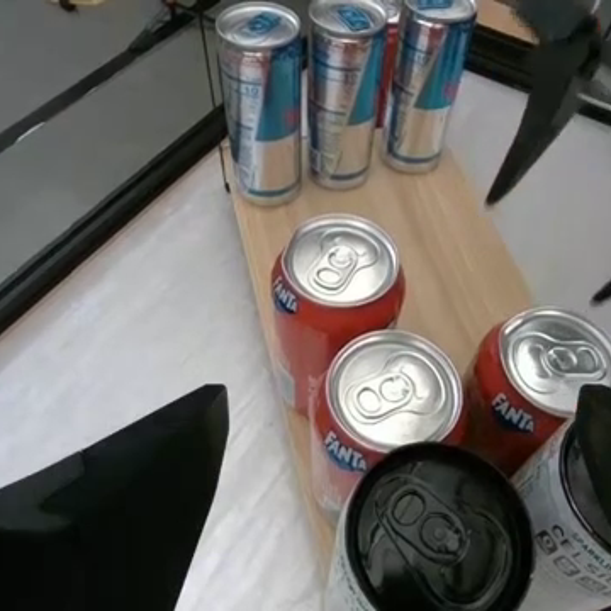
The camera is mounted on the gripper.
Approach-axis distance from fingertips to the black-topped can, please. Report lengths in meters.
0.032
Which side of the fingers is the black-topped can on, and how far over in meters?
0.014 right
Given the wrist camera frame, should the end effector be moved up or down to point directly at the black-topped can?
down
